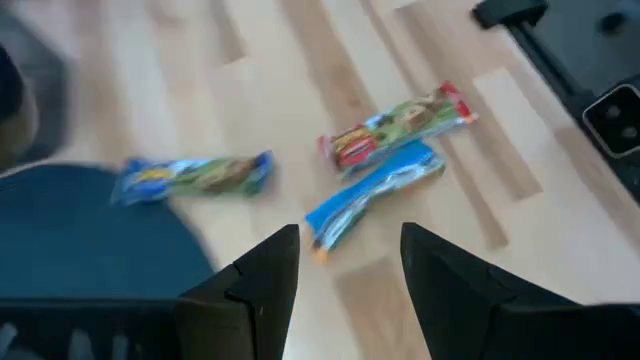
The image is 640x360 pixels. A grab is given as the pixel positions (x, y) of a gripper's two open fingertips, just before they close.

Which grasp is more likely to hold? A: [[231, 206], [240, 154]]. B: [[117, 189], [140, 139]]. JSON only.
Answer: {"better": "A", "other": "slips"}

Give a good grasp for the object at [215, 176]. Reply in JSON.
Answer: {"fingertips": [[196, 210], [202, 154]]}

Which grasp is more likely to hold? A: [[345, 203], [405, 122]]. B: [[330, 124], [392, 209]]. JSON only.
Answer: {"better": "B", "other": "too_narrow"}

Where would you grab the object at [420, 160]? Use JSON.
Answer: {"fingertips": [[350, 120], [423, 199]]}

